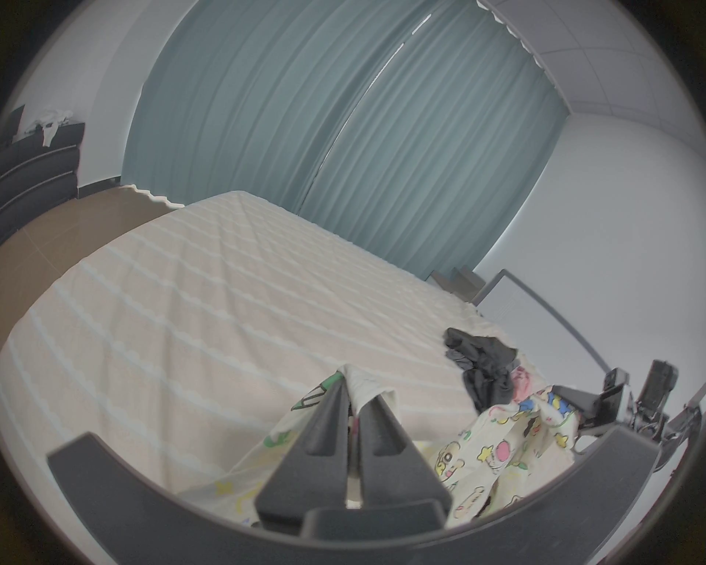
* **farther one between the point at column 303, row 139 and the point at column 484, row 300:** point at column 484, row 300
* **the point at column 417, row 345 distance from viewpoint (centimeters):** 56.9
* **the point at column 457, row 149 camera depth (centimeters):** 111.4
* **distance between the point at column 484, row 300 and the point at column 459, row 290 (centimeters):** 24.9
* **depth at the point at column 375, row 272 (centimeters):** 89.9
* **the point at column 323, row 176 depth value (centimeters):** 115.6
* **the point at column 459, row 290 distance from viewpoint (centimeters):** 163.7
